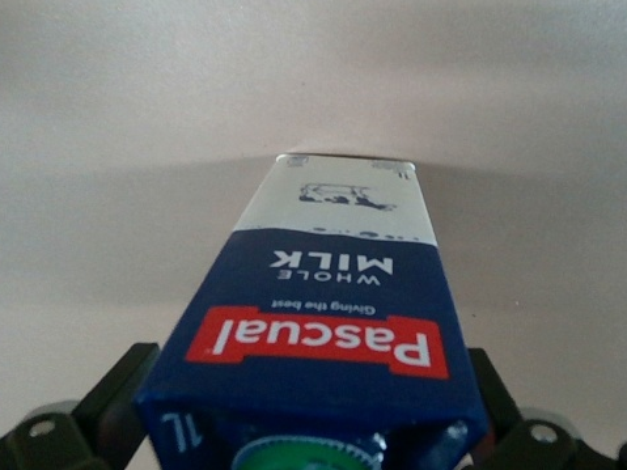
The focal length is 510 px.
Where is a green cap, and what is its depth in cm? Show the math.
Position in the image: (278, 465)
Opposite edges: (234, 464), (372, 464)
Span in pixels = 372 - 234 = 138 px
Physical span ~ 2.8 cm
Distance = focal length * physical span / span in pixels = 510 * 2.8 / 138 = 10.3 cm
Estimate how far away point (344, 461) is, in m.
0.10
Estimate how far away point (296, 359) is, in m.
0.11
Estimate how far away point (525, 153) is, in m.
0.27
